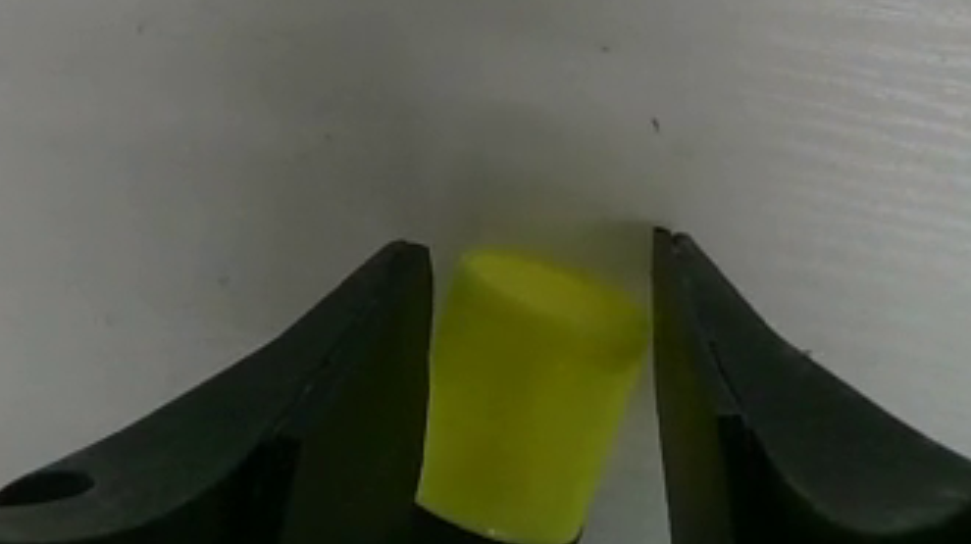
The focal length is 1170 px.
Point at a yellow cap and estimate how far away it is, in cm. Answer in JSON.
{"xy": [539, 345], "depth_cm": 14.5}
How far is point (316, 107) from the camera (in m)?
0.15
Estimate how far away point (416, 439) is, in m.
0.14
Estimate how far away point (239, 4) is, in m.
0.15
